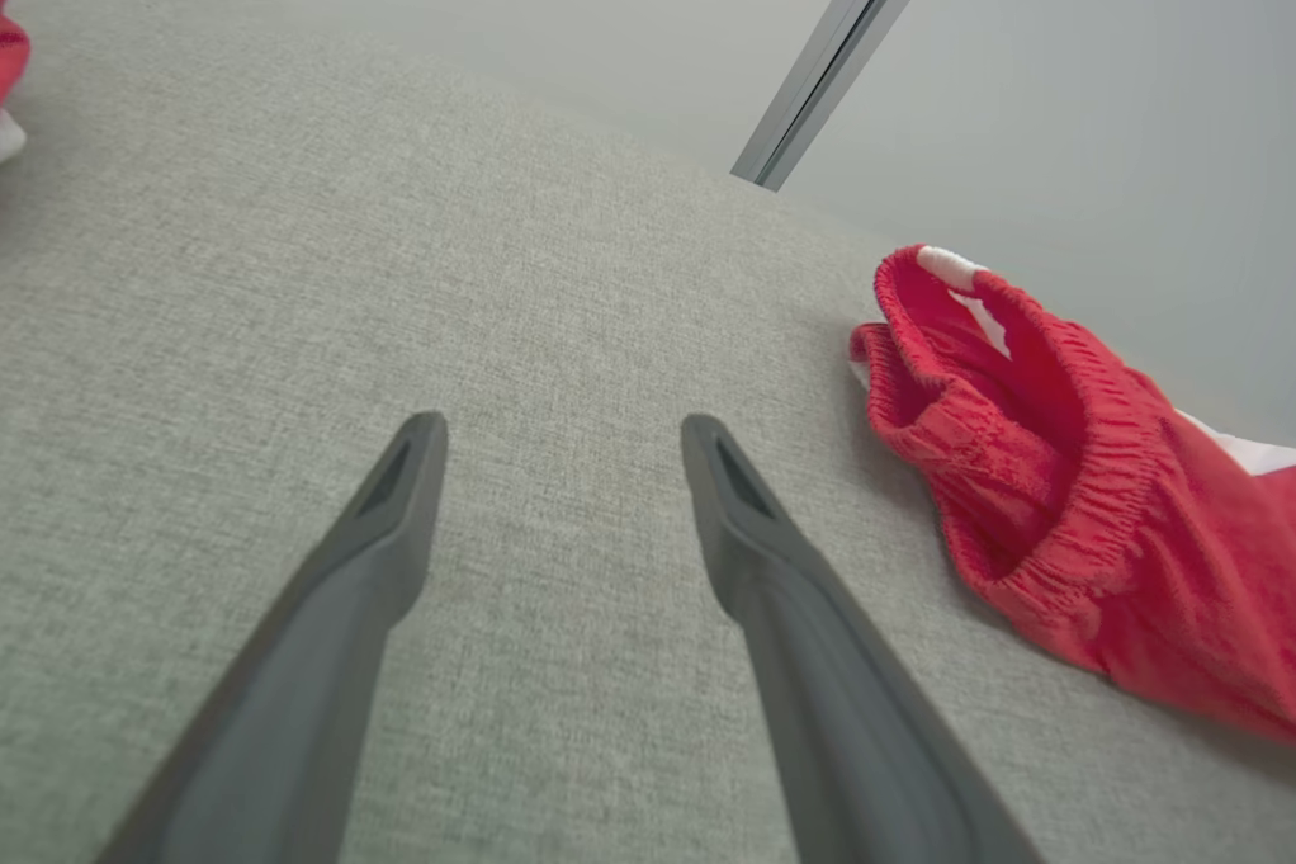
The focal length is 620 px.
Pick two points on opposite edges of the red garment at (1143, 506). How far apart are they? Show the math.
True size ≈ 7.5 cm
Opposite edges: (1072, 663), (1185, 416)
Size in pixels = √((1185 − 1072)² + (663 − 416)²) = 272 px
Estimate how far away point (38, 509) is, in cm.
11.3
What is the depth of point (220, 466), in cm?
12.9
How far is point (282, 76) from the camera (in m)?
0.25
